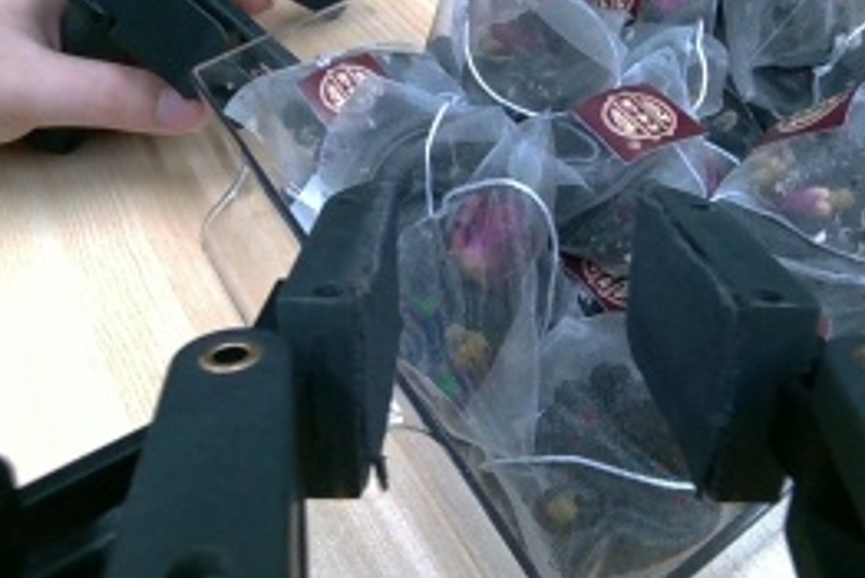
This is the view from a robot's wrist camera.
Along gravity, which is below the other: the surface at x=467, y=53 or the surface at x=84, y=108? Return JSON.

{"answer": "surface at x=84, y=108"}

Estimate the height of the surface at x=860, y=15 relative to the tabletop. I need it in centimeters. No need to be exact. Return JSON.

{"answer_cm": 10}

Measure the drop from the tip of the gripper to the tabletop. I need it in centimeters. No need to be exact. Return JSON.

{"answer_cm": 11}

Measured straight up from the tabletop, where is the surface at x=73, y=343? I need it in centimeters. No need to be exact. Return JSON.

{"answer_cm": 0}

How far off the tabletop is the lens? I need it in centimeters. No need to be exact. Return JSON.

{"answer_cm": 20}

